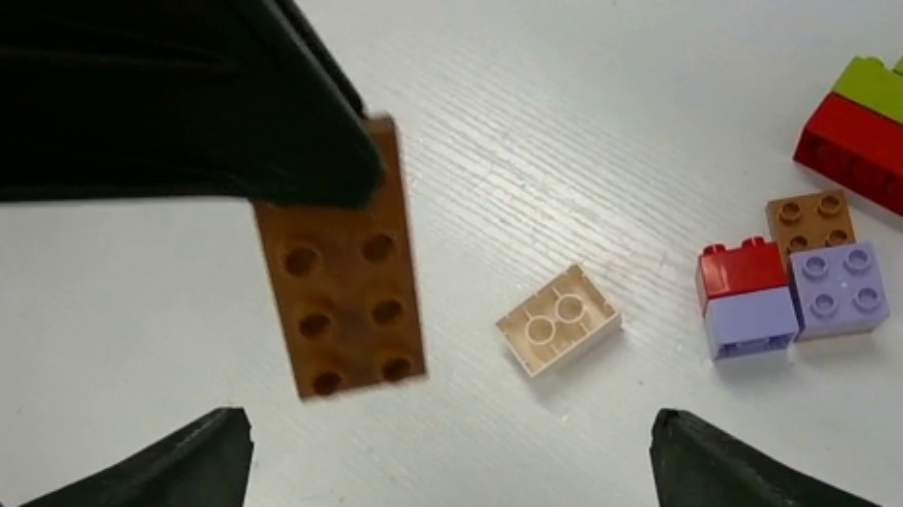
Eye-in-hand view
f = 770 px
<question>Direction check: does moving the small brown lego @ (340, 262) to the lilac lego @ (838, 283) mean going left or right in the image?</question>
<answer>right</answer>
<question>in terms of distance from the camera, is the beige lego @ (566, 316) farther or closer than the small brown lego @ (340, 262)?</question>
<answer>farther</answer>
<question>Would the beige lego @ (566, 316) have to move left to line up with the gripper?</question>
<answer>Yes.</answer>
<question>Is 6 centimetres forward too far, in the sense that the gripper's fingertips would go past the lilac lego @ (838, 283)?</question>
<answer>No.</answer>
